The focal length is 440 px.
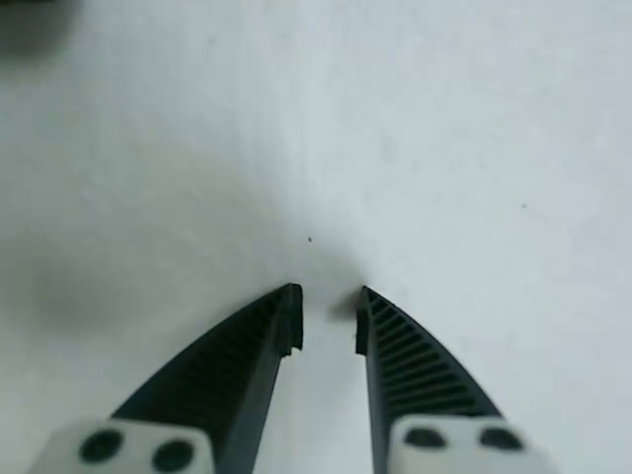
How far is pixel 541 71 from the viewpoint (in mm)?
123

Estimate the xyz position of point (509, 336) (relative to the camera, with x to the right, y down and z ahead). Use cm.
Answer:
(6.0, 3.2, 14.6)

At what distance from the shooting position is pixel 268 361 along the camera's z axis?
0.108 m

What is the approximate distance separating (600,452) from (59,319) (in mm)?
189

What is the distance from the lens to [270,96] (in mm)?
120

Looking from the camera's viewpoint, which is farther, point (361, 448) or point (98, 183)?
point (361, 448)

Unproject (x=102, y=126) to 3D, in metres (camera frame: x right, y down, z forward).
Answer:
(-0.060, -0.030, 0.120)

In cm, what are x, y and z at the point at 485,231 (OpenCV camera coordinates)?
(4.8, -0.2, 13.6)

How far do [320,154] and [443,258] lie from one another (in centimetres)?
5.0

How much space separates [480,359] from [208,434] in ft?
0.329

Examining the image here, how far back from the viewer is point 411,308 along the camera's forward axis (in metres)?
0.142

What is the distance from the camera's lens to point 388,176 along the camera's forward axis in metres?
0.129

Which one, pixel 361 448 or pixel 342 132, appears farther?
pixel 361 448

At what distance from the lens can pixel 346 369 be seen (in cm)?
14.6

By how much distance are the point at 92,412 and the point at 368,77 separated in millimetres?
135

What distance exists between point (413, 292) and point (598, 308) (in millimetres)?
62

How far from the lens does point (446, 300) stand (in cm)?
14.2

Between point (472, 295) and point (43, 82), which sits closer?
point (43, 82)

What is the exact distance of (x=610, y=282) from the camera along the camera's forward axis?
14.4 cm

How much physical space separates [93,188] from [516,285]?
0.130m

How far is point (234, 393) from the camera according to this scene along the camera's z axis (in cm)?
8.9
